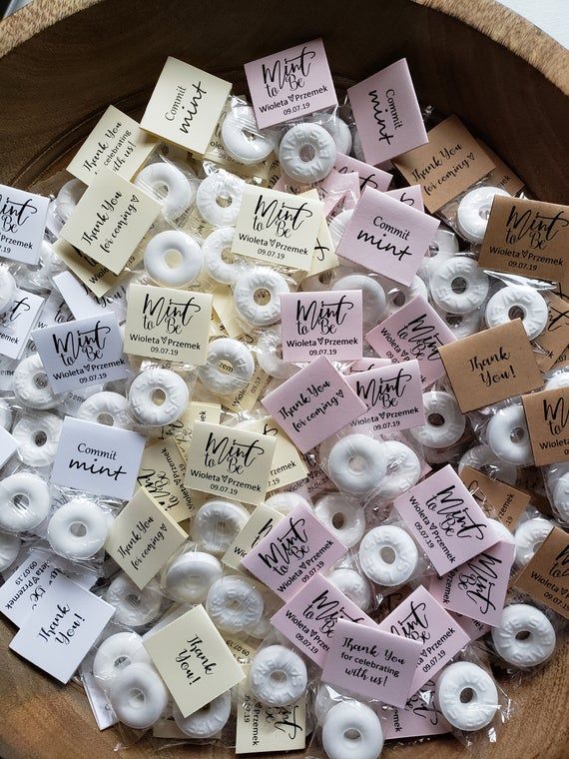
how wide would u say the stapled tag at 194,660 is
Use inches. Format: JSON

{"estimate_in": 1.2}

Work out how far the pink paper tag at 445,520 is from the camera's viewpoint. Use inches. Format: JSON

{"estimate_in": 17.1}

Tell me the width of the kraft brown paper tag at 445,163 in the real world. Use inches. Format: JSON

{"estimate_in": 1.2}

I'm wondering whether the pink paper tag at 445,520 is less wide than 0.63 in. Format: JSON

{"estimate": false}

